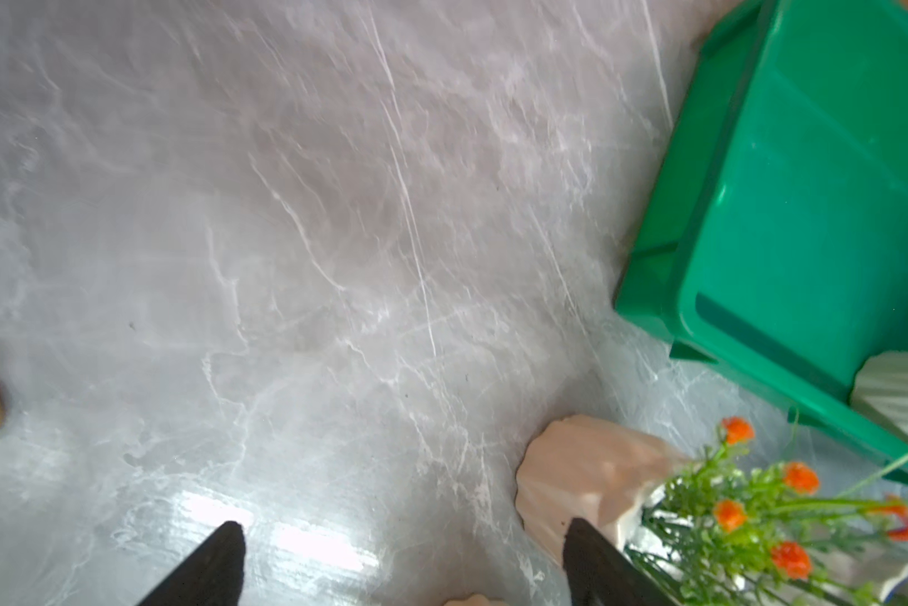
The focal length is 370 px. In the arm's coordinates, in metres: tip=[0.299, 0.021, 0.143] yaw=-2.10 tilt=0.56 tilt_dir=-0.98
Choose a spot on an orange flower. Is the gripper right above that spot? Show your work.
Orange flower: at (791, 558)
Going straight down, the gripper lands at: (351, 428)
Offset right in the image ~ 0.108 m
Offset up in the image ~ -0.011 m
Image right, in the arm's axes = (cos(yaw), sin(yaw)) = (cos(-2.10), sin(-2.10)) = (-0.505, -0.863)
Image up, in the arm's axes = (-sin(yaw), cos(yaw)) = (0.863, -0.505)
Move = offset right * image right + offset up * image up = 0.108 * (-0.505, -0.863) + (-0.011) * (0.863, -0.505) = (-0.064, -0.088) m
Goal = tip + move = (0.299, 0.021) + (-0.064, -0.088) = (0.235, -0.067) m
Length of the move = sqrt((-0.064)**2 + (-0.088)**2) = 0.109 m
Lined up (within 0.02 m)? 0.109 >= 0.02, so no
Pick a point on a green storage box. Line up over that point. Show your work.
Green storage box: at (791, 268)
Going straight down, the gripper lands at: (351, 428)
Offset right in the image ~ 0.345 m
Offset up in the image ~ 0.099 m
Image right, in the arm's axes = (cos(yaw), sin(yaw)) = (cos(-2.10), sin(-2.10)) = (-0.505, -0.863)
Image up, in the arm's axes = (-sin(yaw), cos(yaw)) = (0.863, -0.505)
Move = offset right * image right + offset up * image up = 0.345 * (-0.505, -0.863) + 0.099 * (0.863, -0.505) = (-0.089, -0.348) m
Goal = tip + move = (0.299, 0.021) + (-0.089, -0.348) = (0.210, -0.327) m
Length of the move = sqrt((-0.089)**2 + (-0.348)**2) = 0.359 m
Lined up before moving (within 0.02 m)? 0.359 >= 0.02, so no
